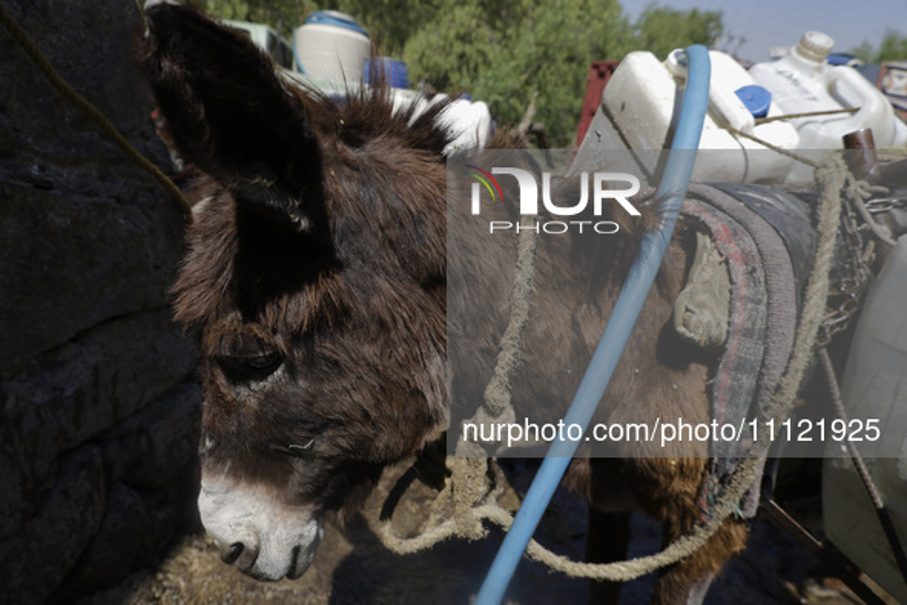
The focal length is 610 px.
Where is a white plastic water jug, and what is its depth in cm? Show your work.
Location: (660, 108)
Endpoints: (611, 79), (789, 160)
Size in the image = √((789 − 611)² + (160 − 79)²) = 196 px
Real size ≈ 28.2 cm
Distance = focal length × real size ÷ size in the image = 610 × 28.2 ÷ 196 = 87.8 cm
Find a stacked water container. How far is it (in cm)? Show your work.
Location: (332, 46)
Endpoints: (293, 31), (364, 62)
Size in the image = √((364 − 293)² + (62 − 31)²) = 77 px
Real size ≈ 35.1 cm
Distance = focal length × real size ÷ size in the image = 610 × 35.1 ÷ 77 = 278.1 cm
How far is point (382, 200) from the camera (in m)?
0.606
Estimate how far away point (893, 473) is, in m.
0.656
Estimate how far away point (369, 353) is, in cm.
62.2
